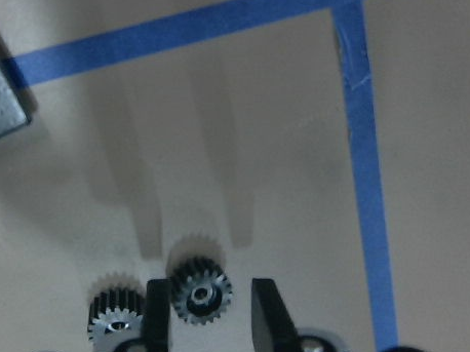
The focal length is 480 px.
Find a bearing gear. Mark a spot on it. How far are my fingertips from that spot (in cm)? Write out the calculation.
Where the fingertips would meet: at (211, 308), depth ≈ 16.0 cm
Bearing gear: at (202, 289), depth ≈ 17.5 cm
Forward = object depth − fingertip depth = 17.5 − 16.0 = 1.5 cm
Right of the fingertips ≈ -0.2 cm
Down from the fingertips ≈ -0.2 cm
Distance = √(forward² + right² + down²) = √(1.5² + (-0.2)² + (-0.2)²) = 1.5 cm
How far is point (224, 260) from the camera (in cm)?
17.6
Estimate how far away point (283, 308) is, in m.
0.136
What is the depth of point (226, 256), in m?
0.176
